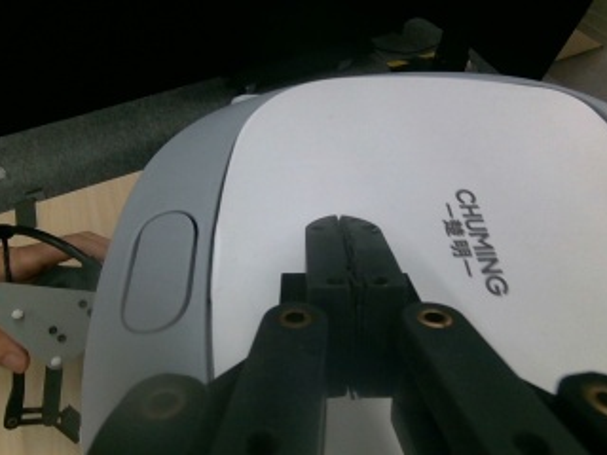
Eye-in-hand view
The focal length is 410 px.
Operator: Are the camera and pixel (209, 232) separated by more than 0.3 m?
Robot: no
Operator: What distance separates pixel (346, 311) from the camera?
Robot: 7.9 cm
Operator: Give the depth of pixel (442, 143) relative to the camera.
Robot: 14.4 cm
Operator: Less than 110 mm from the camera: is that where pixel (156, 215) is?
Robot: no
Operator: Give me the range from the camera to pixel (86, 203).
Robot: 46.2 cm
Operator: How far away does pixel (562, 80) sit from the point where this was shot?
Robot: 165.3 cm
